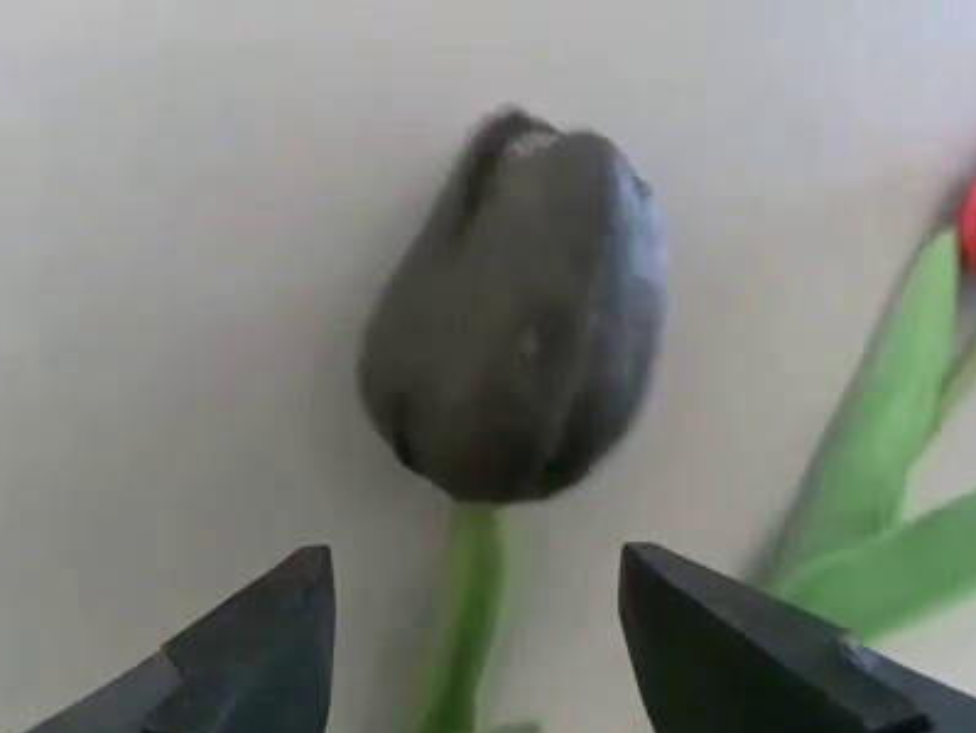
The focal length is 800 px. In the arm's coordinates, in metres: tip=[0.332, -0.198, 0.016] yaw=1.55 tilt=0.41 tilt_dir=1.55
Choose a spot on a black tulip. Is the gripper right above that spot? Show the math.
Black tulip: at (508, 351)
Where the gripper would land: (431, 548)
Offset right in the picture ≈ -0.007 m (as if seen from straight overhead; perspective puts the point's pixel right of the landing spot)
Offset up in the picture ≈ 0.037 m
Picture right, in the arm's axes = (cos(yaw), sin(yaw)) = (cos(1.55), sin(1.55)) = (0.021, 1.000)
Picture up, in the arm's axes = (-sin(yaw), cos(yaw)) = (-1.000, 0.021)
Move = offset right · picture right + offset up · picture up = -0.007 · (0.021, 1.000) + 0.037 · (-1.000, 0.021) = (-0.037, -0.006) m
Goal = tip + move = (0.332, -0.198) + (-0.037, -0.006) = (0.295, -0.204) m
Distance to move = √((-0.037)² + (-0.006)²) = 0.037 m
Lined up (within 0.02 m)? 0.037 ≥ 0.02, so no
